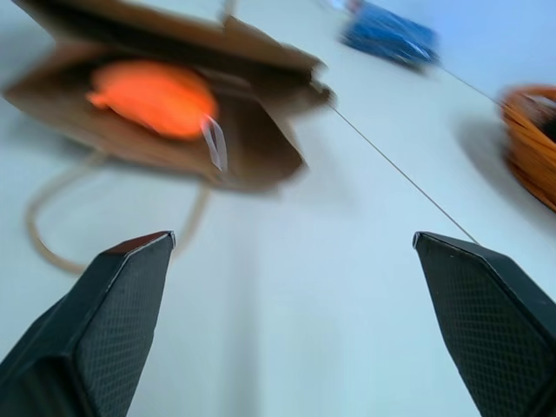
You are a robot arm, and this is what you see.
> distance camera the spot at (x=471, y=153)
40.7cm or so.
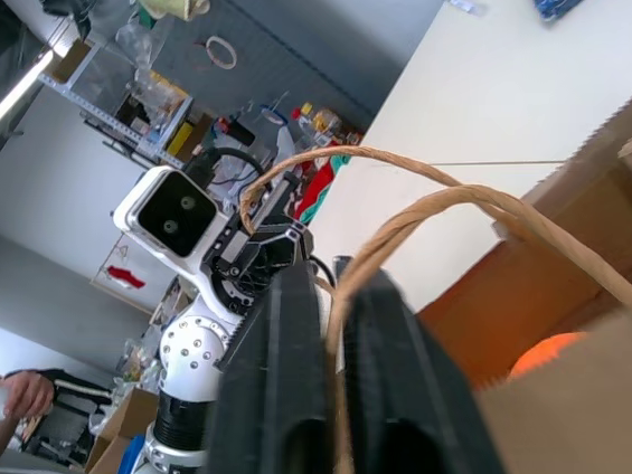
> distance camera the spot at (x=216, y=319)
31.8cm or so.
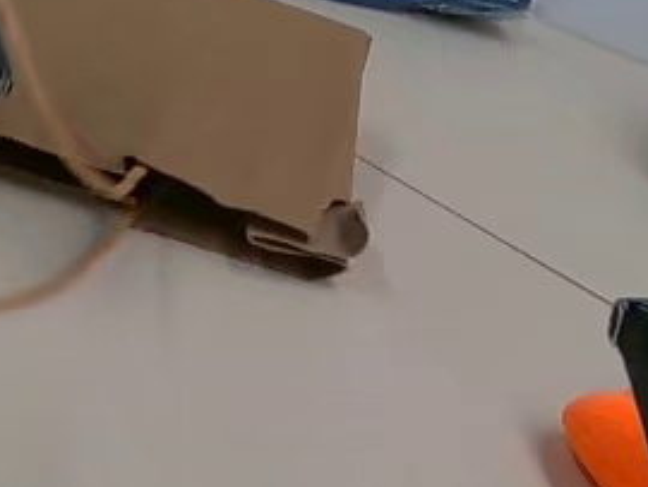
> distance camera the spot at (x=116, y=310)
28.1cm or so.
